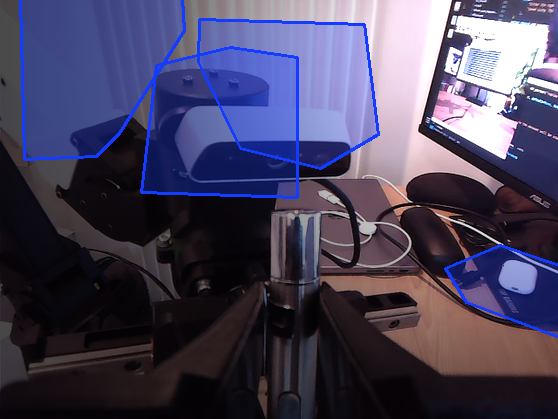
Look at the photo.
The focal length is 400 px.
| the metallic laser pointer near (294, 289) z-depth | 12.0 cm |
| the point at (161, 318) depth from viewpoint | 14.2 cm |
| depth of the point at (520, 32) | 55.6 cm |
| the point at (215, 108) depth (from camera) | 15.0 cm |
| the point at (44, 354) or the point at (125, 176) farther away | the point at (125, 176) |
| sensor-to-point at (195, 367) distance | 8.0 cm |
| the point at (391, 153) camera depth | 95.6 cm |
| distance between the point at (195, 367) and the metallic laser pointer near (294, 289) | 4.5 cm |
